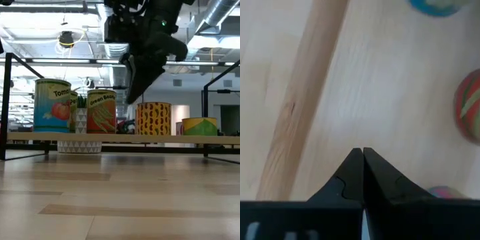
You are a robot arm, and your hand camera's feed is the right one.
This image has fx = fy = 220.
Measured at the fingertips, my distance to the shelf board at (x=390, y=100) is 8.2 centimeters.
